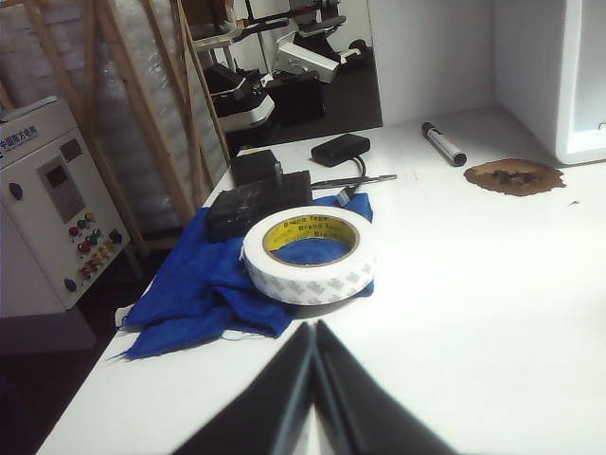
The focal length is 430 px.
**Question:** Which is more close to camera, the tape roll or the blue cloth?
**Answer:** The tape roll

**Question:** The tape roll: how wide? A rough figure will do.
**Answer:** Approximately 11 cm

